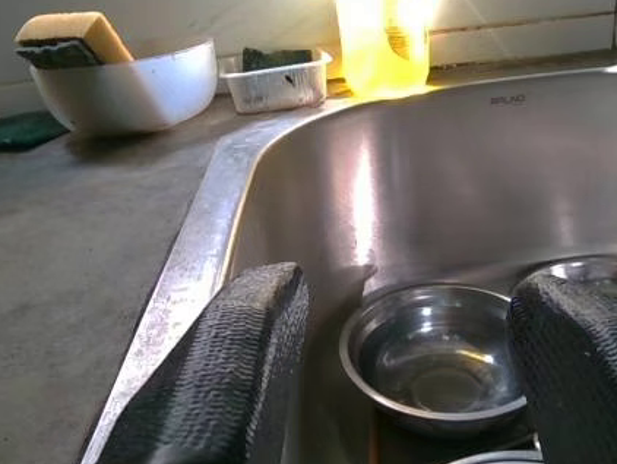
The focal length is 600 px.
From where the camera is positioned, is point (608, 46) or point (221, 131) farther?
point (608, 46)

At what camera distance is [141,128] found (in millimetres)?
452

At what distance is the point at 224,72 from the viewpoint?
1.678 ft

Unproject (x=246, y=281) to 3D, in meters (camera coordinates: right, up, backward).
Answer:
(-0.009, -0.007, -0.089)

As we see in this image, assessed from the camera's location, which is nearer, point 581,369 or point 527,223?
point 581,369

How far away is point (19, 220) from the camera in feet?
1.104

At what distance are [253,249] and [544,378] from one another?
236mm

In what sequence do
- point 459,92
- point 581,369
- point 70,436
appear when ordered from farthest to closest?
point 459,92
point 70,436
point 581,369

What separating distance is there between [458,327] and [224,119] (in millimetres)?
250

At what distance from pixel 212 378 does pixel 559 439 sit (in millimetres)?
48

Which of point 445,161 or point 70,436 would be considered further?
point 445,161

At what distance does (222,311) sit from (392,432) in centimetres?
35.1

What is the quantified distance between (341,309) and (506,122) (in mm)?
215

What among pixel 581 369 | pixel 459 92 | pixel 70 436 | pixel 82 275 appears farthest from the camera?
pixel 459 92

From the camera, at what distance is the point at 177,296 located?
0.746ft

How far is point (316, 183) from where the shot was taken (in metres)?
0.448

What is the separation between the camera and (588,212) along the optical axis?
0.522 meters

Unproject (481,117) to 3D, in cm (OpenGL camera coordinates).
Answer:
(14.9, 9.8, -49.8)

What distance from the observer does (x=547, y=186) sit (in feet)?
1.695

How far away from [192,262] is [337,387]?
21.2cm

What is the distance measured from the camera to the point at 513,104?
494 millimetres

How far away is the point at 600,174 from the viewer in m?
0.509

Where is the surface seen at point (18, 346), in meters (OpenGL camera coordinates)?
(-0.099, -0.039, -0.215)
